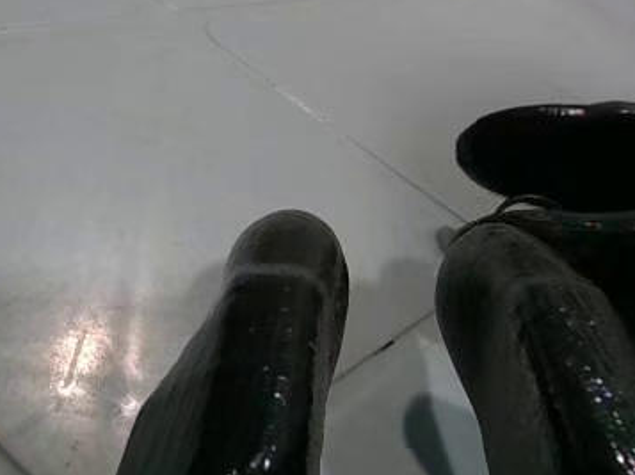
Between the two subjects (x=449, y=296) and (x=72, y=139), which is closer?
(x=449, y=296)

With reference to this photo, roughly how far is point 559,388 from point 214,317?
0.037 meters

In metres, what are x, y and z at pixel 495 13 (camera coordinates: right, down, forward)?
(0.076, -0.096, 0.300)

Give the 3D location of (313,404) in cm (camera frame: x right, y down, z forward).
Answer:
(0.0, 1.6, 6.9)

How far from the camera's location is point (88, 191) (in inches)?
5.17

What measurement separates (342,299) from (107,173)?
5.6 cm

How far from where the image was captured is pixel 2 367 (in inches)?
4.05

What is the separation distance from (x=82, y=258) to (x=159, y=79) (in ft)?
0.195

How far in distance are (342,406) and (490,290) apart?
0.040m

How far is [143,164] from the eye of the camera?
0.468 ft

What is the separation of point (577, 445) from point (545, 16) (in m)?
0.302

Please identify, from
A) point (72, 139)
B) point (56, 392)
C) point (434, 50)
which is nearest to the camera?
point (56, 392)

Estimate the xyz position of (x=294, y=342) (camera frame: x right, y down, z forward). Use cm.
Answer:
(-0.2, 1.0, 7.1)

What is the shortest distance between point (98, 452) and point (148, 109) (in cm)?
8.0

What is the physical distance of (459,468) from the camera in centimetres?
11.5

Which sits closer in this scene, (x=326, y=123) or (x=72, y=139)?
(x=72, y=139)

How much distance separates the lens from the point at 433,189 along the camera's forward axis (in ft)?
0.579

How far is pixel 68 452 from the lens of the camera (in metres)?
0.098

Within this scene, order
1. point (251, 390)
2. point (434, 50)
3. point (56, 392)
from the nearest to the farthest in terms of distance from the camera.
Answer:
point (251, 390), point (56, 392), point (434, 50)

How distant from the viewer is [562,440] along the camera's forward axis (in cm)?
6.3

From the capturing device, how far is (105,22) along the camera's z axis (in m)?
0.174

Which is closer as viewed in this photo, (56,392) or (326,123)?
(56,392)

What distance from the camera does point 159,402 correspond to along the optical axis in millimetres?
74
